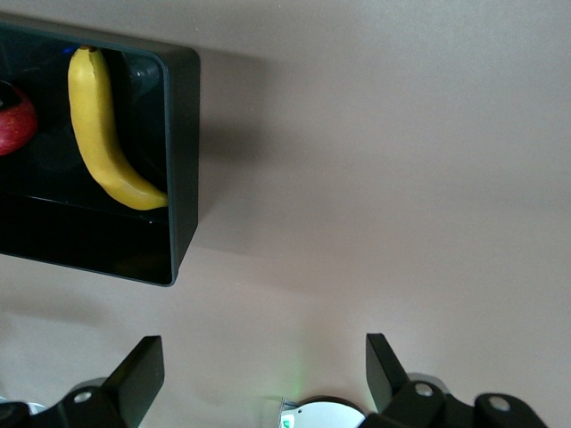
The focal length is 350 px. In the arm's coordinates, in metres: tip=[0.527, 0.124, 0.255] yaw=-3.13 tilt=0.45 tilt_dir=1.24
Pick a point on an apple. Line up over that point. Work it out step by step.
Apple: at (19, 118)
Spot straight below the gripper: (310, 151)
Offset right in the image ≈ -0.310 m
Offset up in the image ≈ 0.042 m
Image right, in the arm's axes = (cos(yaw), sin(yaw)) = (cos(-3.13), sin(-3.13)) = (-1.000, -0.012)
Image up, in the arm's axes = (-sin(yaw), cos(yaw)) = (0.012, -1.000)
Move = offset right × image right + offset up × image up = -0.310 × (-1.000, -0.012) + 0.042 × (0.012, -1.000) = (0.311, -0.038) m
New position = tip + move = (0.527, 0.124) + (0.311, -0.038) = (0.838, 0.086) m
Distance to move = √(0.311² + (-0.038)²) = 0.313 m
Lined up before moving (within 0.02 m)? 0.313 ≥ 0.02, so no
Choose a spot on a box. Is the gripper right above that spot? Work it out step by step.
Box: at (60, 218)
Spot straight below the gripper: (310, 151)
Offset right in the image ≈ -0.317 m
Offset up in the image ≈ -0.090 m
Image right, in the arm's axes = (cos(yaw), sin(yaw)) = (cos(-3.13), sin(-3.13)) = (-1.000, -0.012)
Image up, in the arm's axes = (-sin(yaw), cos(yaw)) = (0.012, -1.000)
Move = offset right × image right + offset up × image up = -0.317 × (-1.000, -0.012) + (-0.090) × (0.012, -1.000) = (0.316, 0.094) m
New position = tip + move = (0.527, 0.124) + (0.316, 0.094) = (0.843, 0.218) m
Distance to move = √(0.316² + 0.094²) = 0.330 m
Lined up (within 0.02 m)? 0.330 ≥ 0.02, so no
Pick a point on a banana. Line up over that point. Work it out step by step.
Banana: at (105, 160)
Spot straight below the gripper: (310, 151)
Offset right in the image ≈ -0.222 m
Offset up in the image ≈ -0.004 m
Image right, in the arm's axes = (cos(yaw), sin(yaw)) = (cos(-3.13), sin(-3.13)) = (-1.000, -0.012)
Image up, in the arm's axes = (-sin(yaw), cos(yaw)) = (0.012, -1.000)
Move = offset right × image right + offset up × image up = -0.222 × (-1.000, -0.012) + (-0.004) × (0.012, -1.000) = (0.222, 0.007) m
New position = tip + move = (0.527, 0.124) + (0.222, 0.007) = (0.749, 0.131) m
Distance to move = √(0.222² + 0.007²) = 0.222 m
Lined up before moving (within 0.02 m)? 0.222 ≥ 0.02, so no
